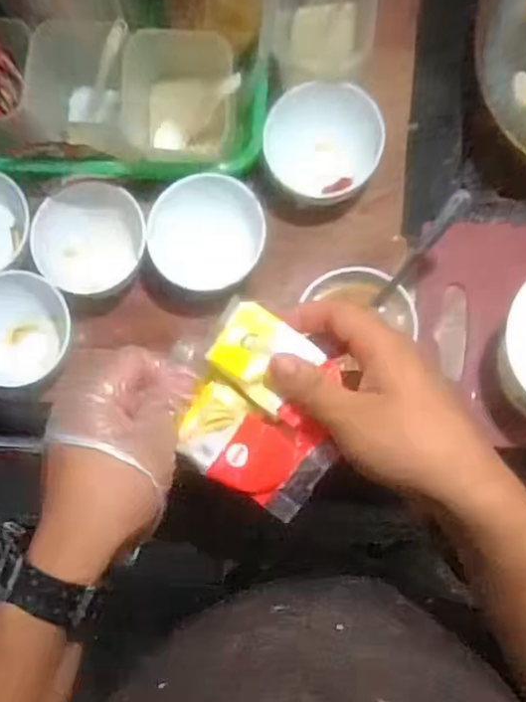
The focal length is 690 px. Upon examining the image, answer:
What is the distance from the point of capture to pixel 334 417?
15.10 inches

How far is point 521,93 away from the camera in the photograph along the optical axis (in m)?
0.628

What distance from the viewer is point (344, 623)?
342 millimetres

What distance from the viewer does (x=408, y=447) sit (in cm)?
36.7

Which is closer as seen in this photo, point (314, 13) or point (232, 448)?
point (232, 448)

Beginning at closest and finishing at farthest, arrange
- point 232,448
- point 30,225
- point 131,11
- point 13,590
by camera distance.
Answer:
point 13,590
point 232,448
point 30,225
point 131,11

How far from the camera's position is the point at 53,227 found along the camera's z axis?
590mm

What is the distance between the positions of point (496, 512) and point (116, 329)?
37.7 centimetres

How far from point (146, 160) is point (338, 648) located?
44.9 centimetres

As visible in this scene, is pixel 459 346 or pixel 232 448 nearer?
pixel 232 448

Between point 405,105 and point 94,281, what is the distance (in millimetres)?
297

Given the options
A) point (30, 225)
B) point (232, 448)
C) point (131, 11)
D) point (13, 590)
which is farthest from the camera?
point (131, 11)

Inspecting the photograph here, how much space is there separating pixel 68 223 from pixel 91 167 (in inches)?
2.03

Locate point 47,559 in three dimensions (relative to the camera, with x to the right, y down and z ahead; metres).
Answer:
(-0.115, 0.110, 0.344)

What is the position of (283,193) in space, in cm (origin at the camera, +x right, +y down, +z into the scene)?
(1.7, -12.4, 62.6)

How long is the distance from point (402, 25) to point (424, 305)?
24.0 centimetres

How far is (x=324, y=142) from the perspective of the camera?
2.075 feet

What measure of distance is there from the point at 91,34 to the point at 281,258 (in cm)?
22.8

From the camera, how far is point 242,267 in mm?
580

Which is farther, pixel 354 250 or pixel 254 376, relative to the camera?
pixel 354 250

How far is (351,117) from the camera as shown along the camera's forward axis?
0.625 metres

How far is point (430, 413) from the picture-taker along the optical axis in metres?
0.365

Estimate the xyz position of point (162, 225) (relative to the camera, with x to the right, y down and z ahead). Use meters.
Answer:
(-0.081, -0.093, 0.582)
